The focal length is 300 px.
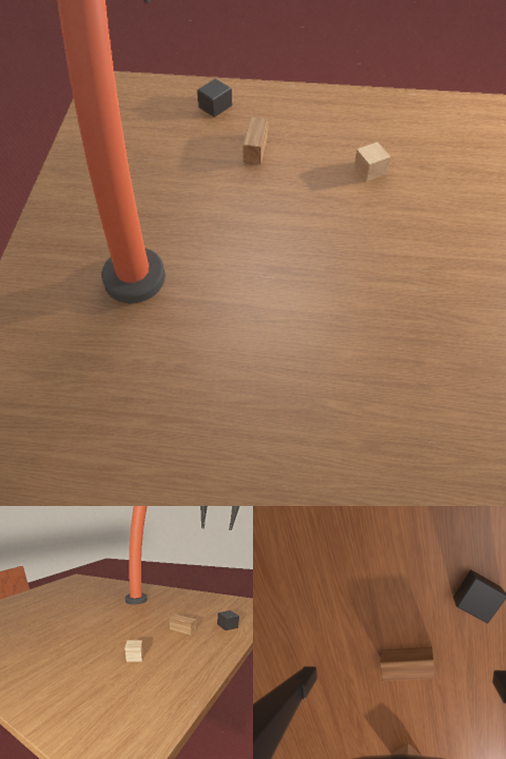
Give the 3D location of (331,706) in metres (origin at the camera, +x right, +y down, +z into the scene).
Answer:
(-0.079, 0.123, 0.505)

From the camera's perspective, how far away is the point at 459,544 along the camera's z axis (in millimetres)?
372

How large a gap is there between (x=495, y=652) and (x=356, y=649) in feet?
0.667

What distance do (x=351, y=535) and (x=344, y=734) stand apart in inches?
13.08

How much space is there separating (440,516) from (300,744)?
44.2cm

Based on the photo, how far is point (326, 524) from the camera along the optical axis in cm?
38.4

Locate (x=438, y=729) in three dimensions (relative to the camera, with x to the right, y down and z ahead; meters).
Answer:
(0.099, 0.162, 0.499)

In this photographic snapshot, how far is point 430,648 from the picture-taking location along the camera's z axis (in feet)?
1.410

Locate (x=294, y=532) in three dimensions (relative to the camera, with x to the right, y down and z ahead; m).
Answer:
(-0.106, -0.126, 0.393)

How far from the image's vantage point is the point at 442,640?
430 mm

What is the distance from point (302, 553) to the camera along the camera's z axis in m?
0.403

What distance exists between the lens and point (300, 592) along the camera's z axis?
426 millimetres

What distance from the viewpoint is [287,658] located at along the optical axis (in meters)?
0.474

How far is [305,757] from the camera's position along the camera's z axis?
1.842 ft

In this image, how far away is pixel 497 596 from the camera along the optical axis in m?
0.351
